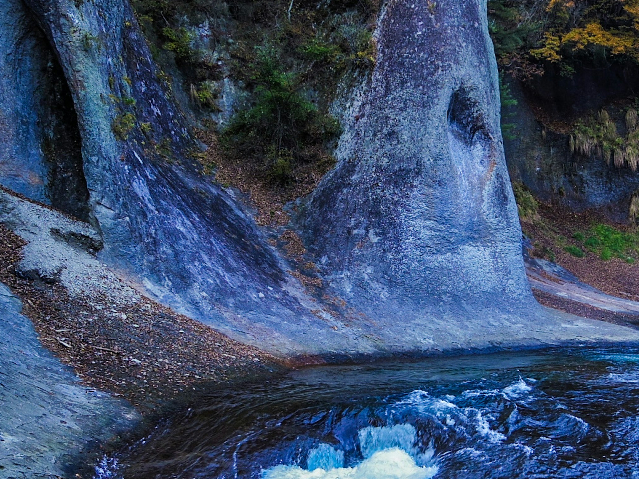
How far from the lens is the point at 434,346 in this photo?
12893 millimetres

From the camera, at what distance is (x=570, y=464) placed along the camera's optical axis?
6168 mm

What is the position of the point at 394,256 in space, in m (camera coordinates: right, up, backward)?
(1.78, -0.45, -14.28)

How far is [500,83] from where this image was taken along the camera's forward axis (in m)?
23.7

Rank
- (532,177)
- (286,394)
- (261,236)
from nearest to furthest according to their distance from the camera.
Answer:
(286,394)
(261,236)
(532,177)

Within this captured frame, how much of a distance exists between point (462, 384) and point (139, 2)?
44.8 feet

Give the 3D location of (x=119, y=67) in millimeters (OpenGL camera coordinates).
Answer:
(-4119, 3497, -13593)

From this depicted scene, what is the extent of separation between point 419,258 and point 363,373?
4.63m

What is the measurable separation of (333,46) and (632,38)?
1228 cm

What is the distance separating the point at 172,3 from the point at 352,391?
44.2ft

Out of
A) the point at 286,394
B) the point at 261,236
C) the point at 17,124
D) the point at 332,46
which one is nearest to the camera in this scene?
the point at 286,394

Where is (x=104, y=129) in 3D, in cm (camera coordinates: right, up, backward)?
(-411, 204, -1242)

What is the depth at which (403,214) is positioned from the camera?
14.7 meters

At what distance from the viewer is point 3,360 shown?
759 centimetres

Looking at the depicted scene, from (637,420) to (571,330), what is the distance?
7851 millimetres

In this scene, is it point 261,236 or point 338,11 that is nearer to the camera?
point 261,236

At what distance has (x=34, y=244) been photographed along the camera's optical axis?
1052 cm

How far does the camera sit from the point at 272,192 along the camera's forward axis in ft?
53.3

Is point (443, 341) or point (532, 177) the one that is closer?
point (443, 341)

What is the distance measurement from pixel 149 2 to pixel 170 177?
20.8ft

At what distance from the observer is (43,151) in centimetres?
1259

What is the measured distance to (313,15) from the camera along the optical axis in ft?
62.4

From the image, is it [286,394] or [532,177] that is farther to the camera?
[532,177]
